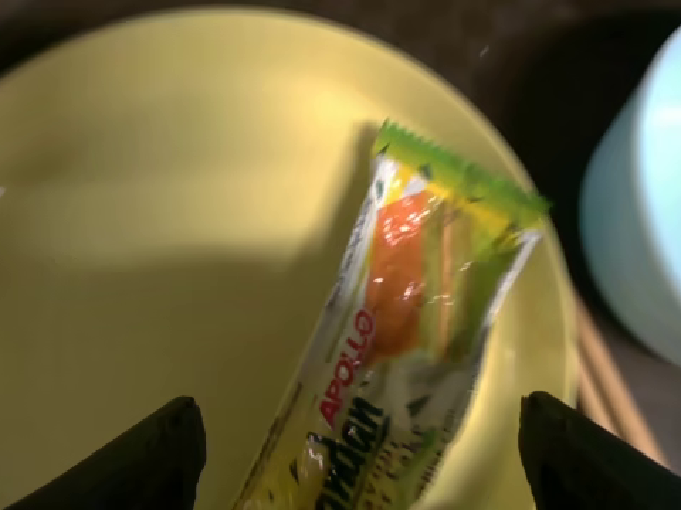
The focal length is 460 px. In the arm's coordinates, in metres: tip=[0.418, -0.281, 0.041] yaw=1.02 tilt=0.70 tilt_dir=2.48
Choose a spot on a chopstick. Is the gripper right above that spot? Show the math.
Chopstick: at (610, 405)
Going straight down, the gripper lands at: (343, 408)
Error right in the picture ≈ 0.084 m
Error up in the picture ≈ -0.001 m
Picture right, in the arm's axes = (cos(yaw), sin(yaw)) = (cos(1.02), sin(1.02)) = (0.523, 0.852)
Picture up, in the arm's axes = (-sin(yaw), cos(yaw)) = (-0.852, 0.523)
Move = error right * picture right + error up * picture up = 0.084 * (0.523, 0.852) + (-0.001) * (-0.852, 0.523) = (0.045, 0.071) m
Target = tip + move = (0.418, -0.281) + (0.045, 0.071) = (0.463, -0.210) m
Length of the move = sqrt(0.045^2 + 0.071^2) = 0.084 m
Lined up (within 0.02 m)? 0.084 >= 0.02, so no
